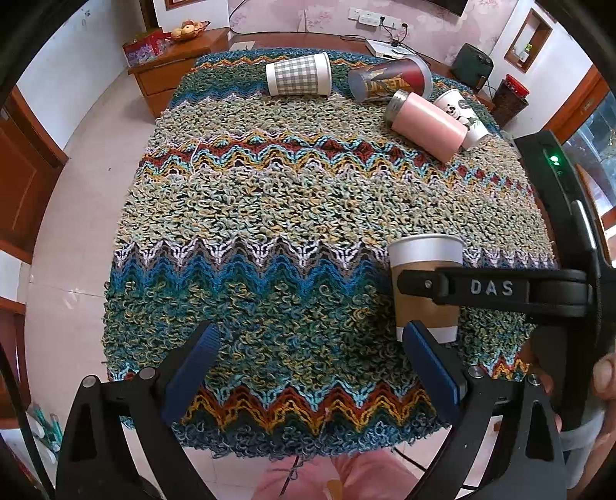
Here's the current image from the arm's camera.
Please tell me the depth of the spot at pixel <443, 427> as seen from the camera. about 18.9 cm
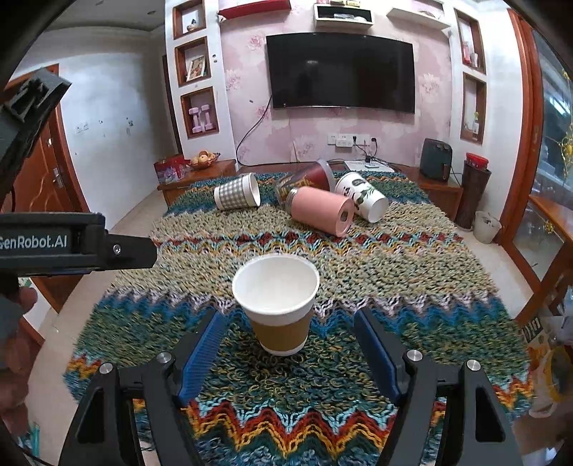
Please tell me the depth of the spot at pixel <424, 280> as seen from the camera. about 26.1 cm
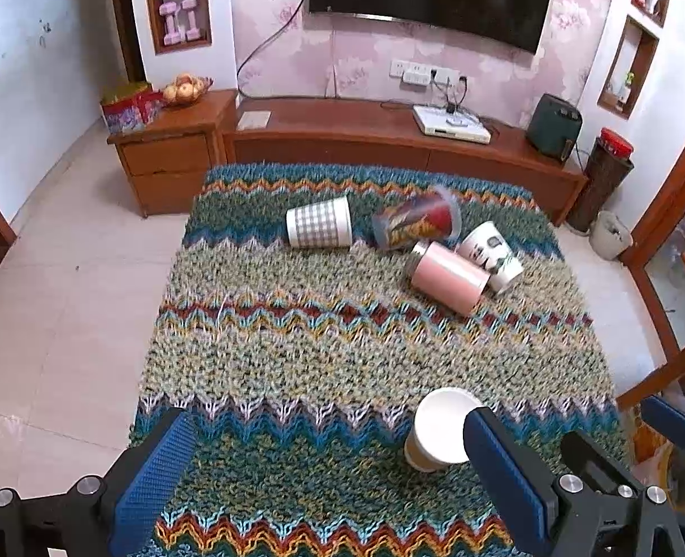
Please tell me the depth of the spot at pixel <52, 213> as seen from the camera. about 148.1 cm
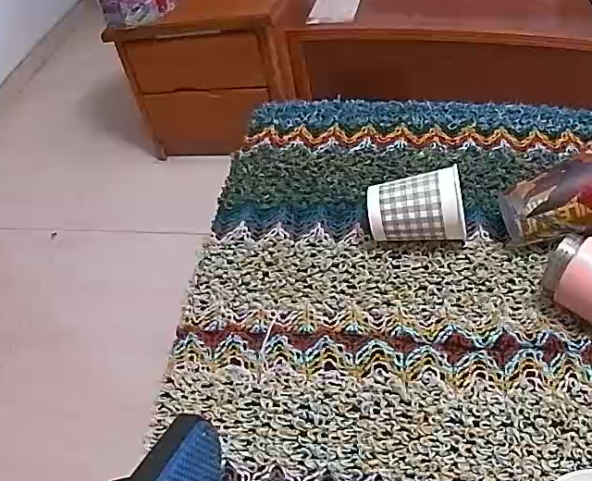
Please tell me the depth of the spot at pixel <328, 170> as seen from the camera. about 61.7 cm
